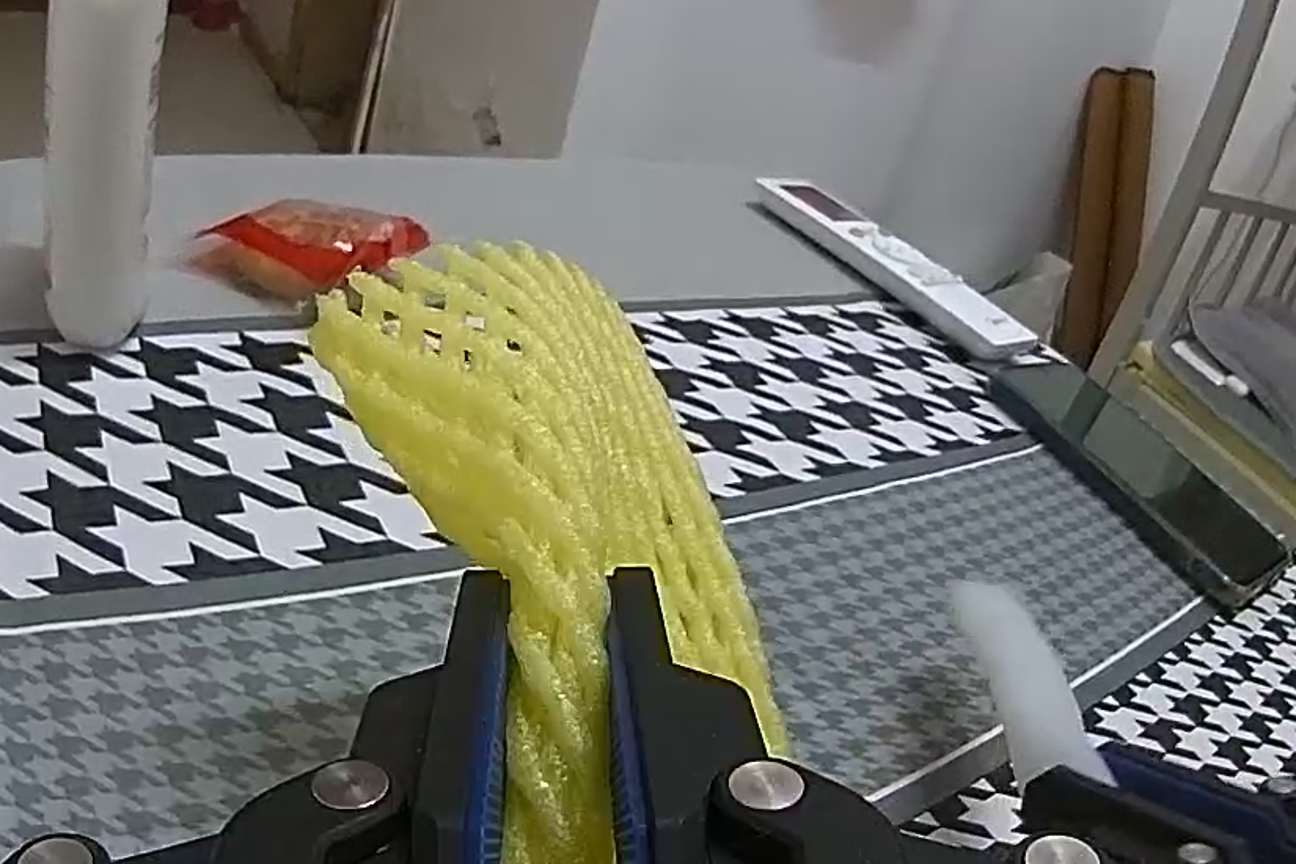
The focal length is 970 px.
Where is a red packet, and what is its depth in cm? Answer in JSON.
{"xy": [314, 244], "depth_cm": 35.2}
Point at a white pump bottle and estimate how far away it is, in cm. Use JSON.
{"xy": [110, 134], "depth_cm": 26.4}
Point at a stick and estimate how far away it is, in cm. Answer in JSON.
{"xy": [1014, 668], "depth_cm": 20.6}
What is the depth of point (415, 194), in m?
0.467
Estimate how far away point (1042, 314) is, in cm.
204.7
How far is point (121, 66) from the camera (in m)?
0.255
